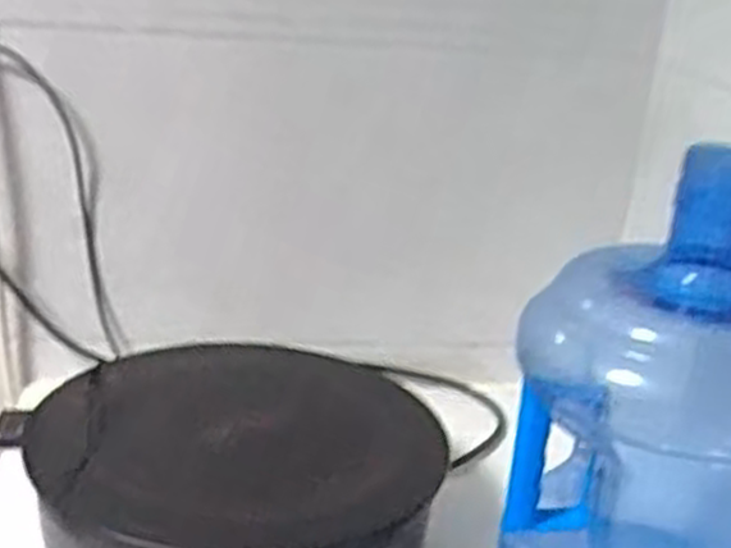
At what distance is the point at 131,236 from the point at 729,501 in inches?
27.66

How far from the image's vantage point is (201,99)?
1.009 m

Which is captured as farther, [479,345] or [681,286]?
[479,345]

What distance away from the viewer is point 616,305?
0.573 metres

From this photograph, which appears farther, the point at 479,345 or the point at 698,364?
the point at 479,345

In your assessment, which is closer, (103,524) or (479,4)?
(103,524)

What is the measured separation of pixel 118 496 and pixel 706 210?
1.419 ft

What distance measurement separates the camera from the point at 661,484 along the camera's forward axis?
22.48 inches

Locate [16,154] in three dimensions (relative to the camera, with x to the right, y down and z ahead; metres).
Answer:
(-0.320, -0.108, 0.944)

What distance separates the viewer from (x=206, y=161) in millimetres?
1052

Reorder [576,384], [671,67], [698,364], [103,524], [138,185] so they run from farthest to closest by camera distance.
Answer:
[138,185], [671,67], [103,524], [576,384], [698,364]

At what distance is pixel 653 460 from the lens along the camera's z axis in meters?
0.562

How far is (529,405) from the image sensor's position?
2.099 feet

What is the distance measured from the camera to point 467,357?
3.686ft

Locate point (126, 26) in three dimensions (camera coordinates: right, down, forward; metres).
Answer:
(-0.217, -0.222, 0.947)

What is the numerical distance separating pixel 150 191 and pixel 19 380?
23.4cm

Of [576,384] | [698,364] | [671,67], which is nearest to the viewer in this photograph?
[698,364]

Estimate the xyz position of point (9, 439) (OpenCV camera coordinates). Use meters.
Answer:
(-0.323, 0.151, 0.909)

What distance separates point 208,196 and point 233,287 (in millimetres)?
105

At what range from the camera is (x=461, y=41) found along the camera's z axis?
1.013 metres

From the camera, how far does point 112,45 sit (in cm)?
95.8

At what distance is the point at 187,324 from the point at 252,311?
0.249ft

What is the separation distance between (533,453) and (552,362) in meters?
0.074
